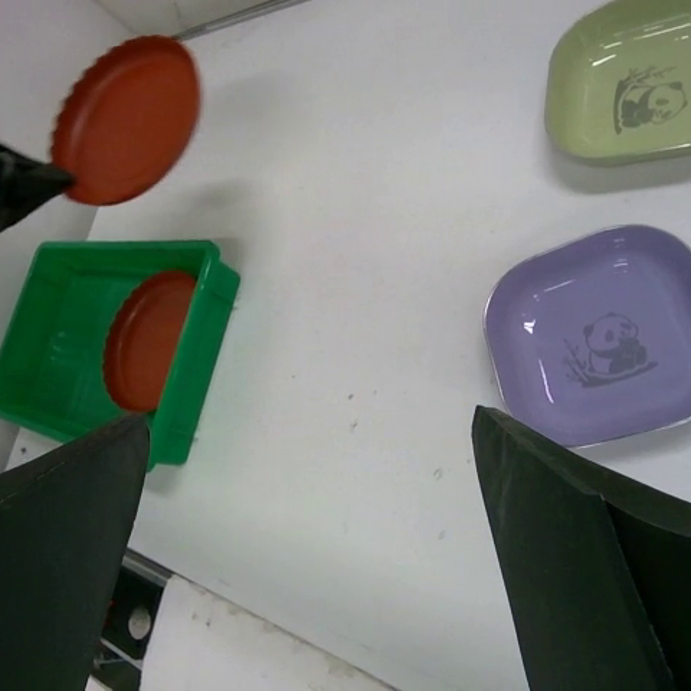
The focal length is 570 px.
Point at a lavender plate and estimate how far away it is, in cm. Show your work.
Pixel: (612, 344)
Endpoints: (576, 241), (640, 432)
Span in the image = √((640 - 576)² + (432 - 241)²) = 201 px
True span ≈ 14.1 cm
Depth = focal length × true span / span in the image = 570 × 14.1 / 201 = 40.0 cm
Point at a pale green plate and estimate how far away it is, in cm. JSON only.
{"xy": [654, 78], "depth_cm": 43.7}
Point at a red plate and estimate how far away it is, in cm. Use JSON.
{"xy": [130, 114], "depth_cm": 51.8}
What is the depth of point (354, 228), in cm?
56.3
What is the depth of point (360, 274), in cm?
54.2
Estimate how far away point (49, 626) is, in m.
0.096
